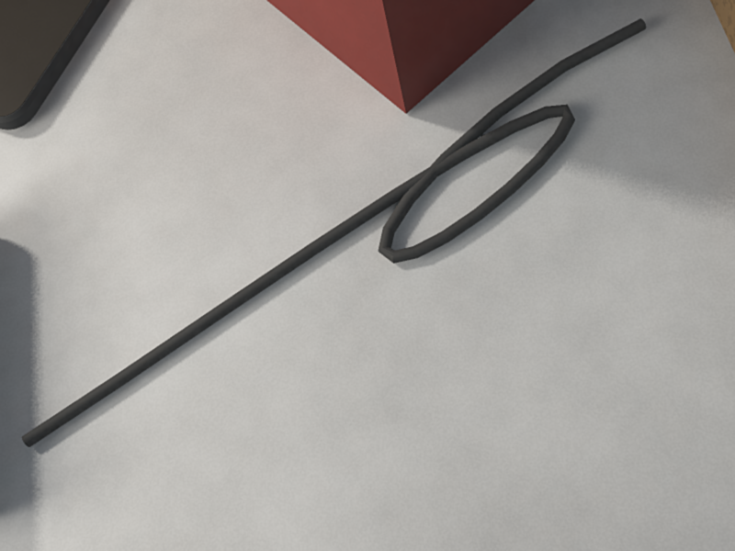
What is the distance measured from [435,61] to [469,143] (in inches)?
1.25

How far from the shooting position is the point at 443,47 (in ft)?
0.910

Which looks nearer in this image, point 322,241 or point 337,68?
point 322,241

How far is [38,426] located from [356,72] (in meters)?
0.169

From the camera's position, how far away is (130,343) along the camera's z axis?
274mm

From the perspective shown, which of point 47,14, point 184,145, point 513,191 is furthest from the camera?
point 47,14

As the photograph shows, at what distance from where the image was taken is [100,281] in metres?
0.285

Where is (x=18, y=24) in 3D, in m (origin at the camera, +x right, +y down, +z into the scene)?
(-0.145, -0.105, 0.330)

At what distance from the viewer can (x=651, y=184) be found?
265mm

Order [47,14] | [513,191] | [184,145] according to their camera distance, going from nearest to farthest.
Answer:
[513,191]
[184,145]
[47,14]

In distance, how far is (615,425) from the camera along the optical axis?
0.776 ft

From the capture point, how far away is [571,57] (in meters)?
0.284

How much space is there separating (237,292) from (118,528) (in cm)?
8.4

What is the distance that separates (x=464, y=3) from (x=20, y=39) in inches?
7.29

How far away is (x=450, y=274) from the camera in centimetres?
26.4

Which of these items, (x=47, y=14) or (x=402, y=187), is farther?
(x=47, y=14)

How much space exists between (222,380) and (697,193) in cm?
16.8

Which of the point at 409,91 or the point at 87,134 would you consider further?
the point at 87,134

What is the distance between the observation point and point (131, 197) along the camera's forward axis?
0.975ft

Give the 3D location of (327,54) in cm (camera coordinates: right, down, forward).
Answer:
(-1.6, -8.6, 30.8)

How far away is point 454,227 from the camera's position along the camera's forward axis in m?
0.266

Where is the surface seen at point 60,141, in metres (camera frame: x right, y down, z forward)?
(-0.121, -0.053, 0.313)

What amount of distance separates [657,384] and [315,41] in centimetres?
18.0
